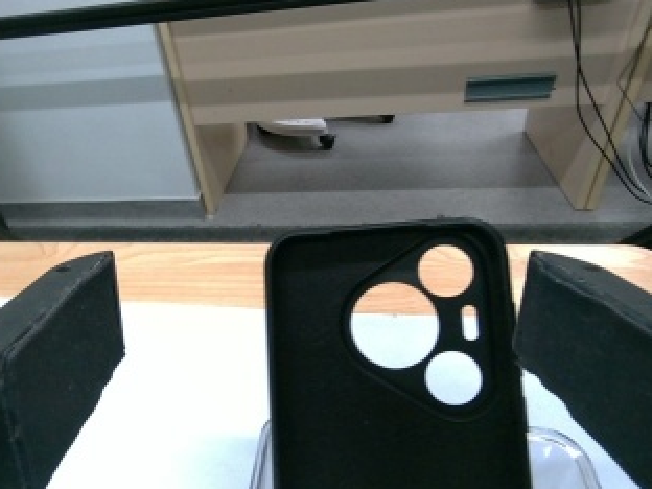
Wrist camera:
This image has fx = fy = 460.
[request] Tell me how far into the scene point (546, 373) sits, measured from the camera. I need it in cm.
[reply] Approx. 9.2cm.
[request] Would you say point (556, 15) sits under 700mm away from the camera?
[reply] No.
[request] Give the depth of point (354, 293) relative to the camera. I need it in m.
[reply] Approx. 0.156m.
